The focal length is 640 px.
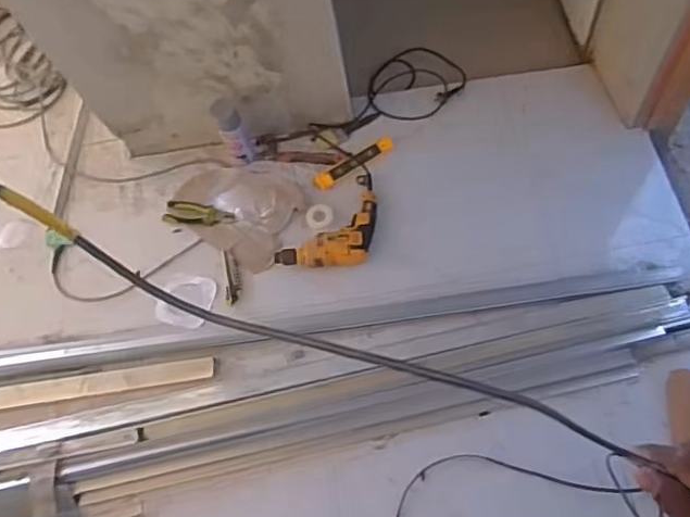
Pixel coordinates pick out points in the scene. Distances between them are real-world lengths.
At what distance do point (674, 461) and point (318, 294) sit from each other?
3.763 ft

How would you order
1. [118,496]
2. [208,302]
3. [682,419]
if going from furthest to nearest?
[208,302]
[118,496]
[682,419]

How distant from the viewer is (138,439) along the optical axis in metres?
1.435

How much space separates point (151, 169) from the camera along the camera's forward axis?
1752 millimetres

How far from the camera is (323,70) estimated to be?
156.2cm

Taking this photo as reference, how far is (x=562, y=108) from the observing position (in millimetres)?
1643

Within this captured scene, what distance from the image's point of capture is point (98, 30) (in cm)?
137.8

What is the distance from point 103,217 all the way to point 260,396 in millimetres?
662

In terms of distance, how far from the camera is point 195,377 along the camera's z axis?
58.37 inches

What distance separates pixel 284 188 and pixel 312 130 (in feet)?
0.648

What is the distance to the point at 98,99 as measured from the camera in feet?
5.042

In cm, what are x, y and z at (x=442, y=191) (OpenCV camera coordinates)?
(23.4, -16.0, 149.7)

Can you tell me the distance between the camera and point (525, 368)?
56.31 inches

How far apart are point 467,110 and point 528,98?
0.554 ft

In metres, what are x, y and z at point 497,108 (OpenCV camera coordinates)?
(0.416, -0.411, 1.695)

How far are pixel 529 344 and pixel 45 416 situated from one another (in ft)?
3.620

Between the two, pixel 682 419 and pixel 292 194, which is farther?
pixel 292 194

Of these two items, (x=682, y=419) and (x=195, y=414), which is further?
(x=195, y=414)

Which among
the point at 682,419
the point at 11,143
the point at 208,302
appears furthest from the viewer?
the point at 11,143

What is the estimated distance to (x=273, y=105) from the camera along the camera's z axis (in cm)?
169.8

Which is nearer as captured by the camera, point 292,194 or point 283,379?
point 283,379

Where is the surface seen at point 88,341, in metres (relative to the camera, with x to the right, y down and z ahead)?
(-0.593, 0.193, 1.552)

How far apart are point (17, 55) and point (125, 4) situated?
0.869 m
